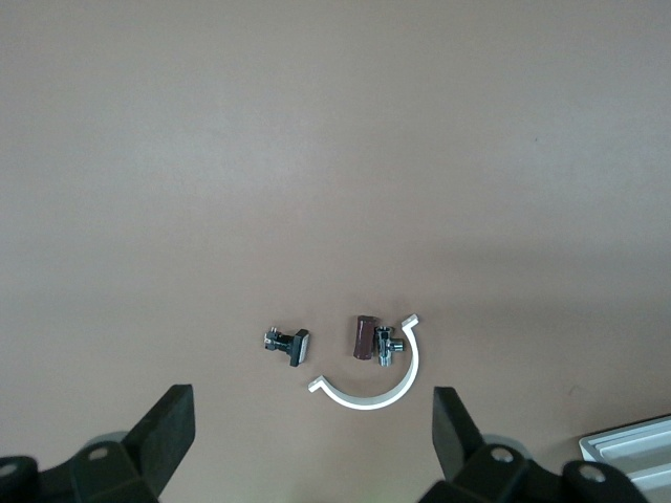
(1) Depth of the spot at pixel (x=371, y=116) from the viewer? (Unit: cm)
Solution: 58 cm
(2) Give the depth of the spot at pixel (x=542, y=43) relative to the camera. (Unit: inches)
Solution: 22 in
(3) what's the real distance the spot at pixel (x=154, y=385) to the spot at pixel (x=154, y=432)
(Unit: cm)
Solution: 61 cm
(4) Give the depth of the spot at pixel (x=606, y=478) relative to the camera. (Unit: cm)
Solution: 9 cm
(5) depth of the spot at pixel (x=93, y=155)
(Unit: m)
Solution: 0.61 m
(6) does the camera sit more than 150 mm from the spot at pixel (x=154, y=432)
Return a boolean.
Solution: False
